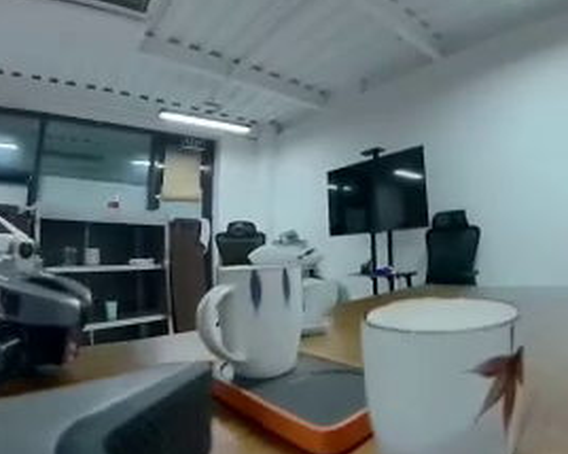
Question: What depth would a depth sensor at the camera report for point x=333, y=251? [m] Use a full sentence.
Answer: Looking through the camera, point x=333, y=251 is about 3.96 m away.

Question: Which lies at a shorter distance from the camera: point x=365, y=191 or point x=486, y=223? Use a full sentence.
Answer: Comparing point x=365, y=191 and point x=486, y=223, the smaller distance from the camera belongs to point x=486, y=223.

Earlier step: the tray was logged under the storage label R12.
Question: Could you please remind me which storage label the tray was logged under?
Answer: The tray was logged under the storage label R12.

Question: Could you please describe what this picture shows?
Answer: The picture shows a wooden table with white decorated drinkware and an orange-edged tray in an office-like room, with a large dark screen on a stand, black chairs and shelves in the background.

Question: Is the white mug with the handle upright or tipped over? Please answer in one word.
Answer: Upright

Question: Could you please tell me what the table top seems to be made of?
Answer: Wood, by its look

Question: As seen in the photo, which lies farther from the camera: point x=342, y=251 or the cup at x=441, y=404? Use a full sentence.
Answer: Looking at point x=342, y=251 and the cup at x=441, y=404, the one further back is point x=342, y=251.

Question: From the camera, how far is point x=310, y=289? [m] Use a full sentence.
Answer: The camera is separated from point x=310, y=289 by 3.58 m.

